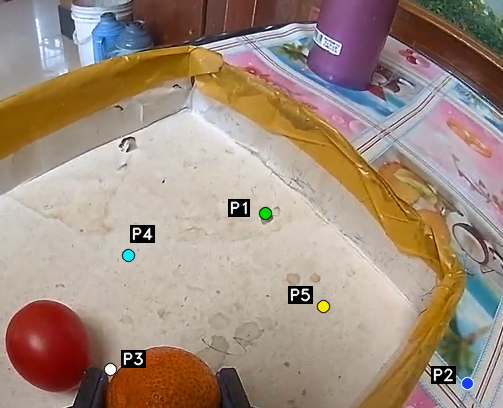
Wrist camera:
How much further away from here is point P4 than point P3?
1.4 inches
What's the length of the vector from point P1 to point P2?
5.3 inches
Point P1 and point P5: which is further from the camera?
point P1
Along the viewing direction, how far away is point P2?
6.1 inches
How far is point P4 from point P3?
2.0 inches
